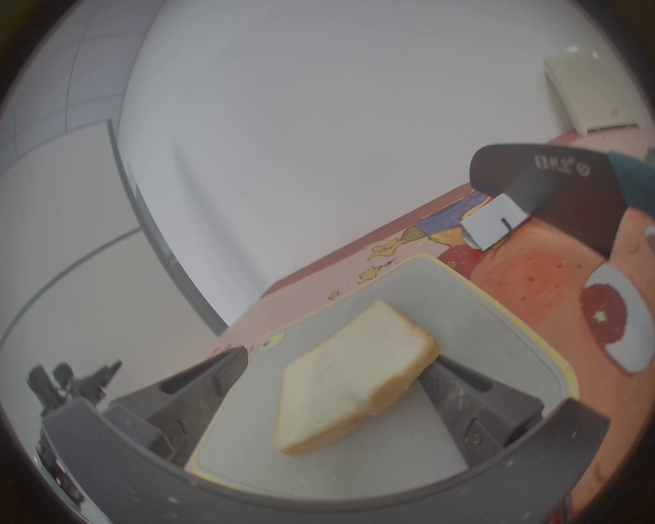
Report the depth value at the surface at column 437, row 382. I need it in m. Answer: 0.065 metres
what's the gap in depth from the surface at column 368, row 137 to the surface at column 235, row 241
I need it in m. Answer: 0.340 metres
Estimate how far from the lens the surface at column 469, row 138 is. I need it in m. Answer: 0.255 metres
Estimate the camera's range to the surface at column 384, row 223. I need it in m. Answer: 0.421 metres
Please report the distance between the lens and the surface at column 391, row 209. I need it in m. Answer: 0.400 metres
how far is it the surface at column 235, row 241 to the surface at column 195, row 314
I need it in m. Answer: 0.343 metres
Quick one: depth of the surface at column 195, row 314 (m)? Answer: 0.432 metres
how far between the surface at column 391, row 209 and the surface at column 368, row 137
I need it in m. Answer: 0.175 metres
